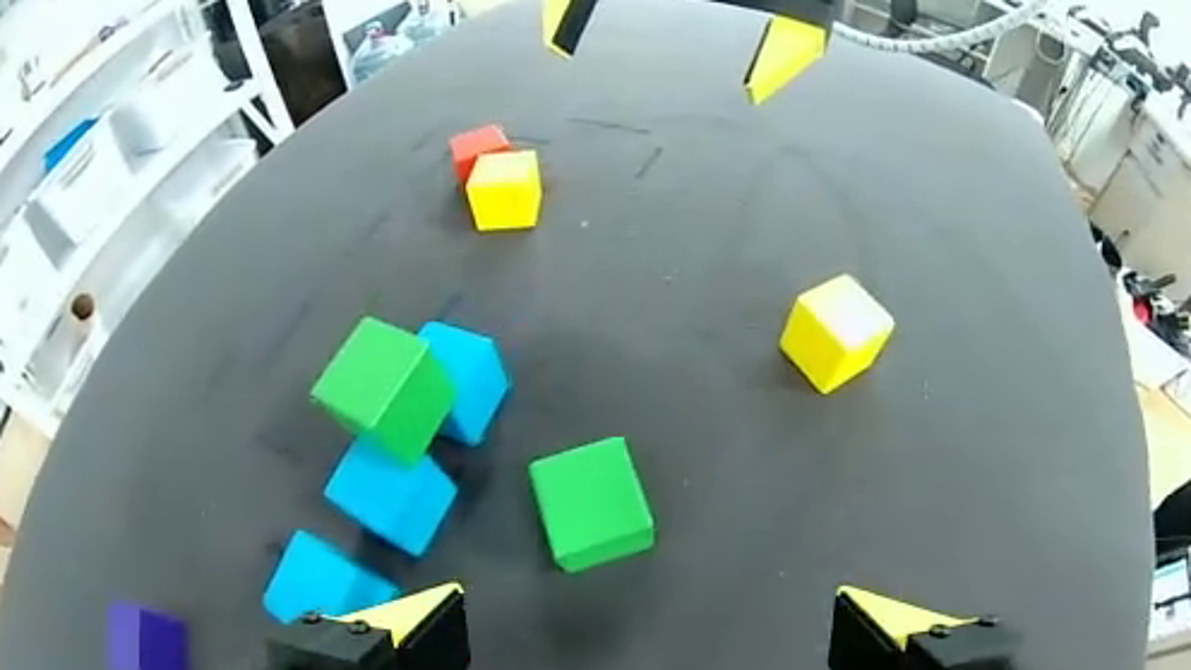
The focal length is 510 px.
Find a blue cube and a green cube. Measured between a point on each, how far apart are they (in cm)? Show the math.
Blue cube: pixel (471, 361), depth ≈ 16.7 cm
Green cube: pixel (594, 512), depth ≈ 14.2 cm
Difference across the image ≈ 6.5 cm
Depth difference = 16.7 - 14.2 = 2.5 cm
Straight-line distance = sqrt(difference across the image^2 + depth difference^2) = sqrt(6.5^2 + 2.5^2) = 7.0 cm
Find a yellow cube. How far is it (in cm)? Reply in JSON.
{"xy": [841, 327], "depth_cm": 17.6}
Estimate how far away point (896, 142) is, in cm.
30.3
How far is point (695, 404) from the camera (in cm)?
19.4
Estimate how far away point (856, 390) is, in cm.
19.8
